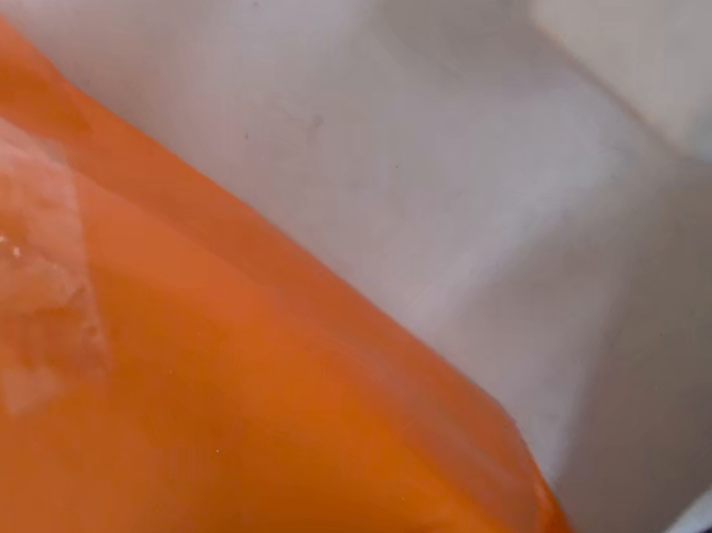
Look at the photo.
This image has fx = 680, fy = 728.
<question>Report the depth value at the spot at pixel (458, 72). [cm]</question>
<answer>about 14.0 cm</answer>
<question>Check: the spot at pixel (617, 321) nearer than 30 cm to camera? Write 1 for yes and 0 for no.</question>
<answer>1</answer>
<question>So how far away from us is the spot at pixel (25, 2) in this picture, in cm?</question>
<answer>about 16.7 cm</answer>
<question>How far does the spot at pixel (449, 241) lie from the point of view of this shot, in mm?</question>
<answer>about 141 mm</answer>
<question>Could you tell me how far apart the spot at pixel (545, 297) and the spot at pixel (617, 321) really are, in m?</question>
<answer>about 0.013 m</answer>
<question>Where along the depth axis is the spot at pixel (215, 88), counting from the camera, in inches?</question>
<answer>about 6.0 in</answer>
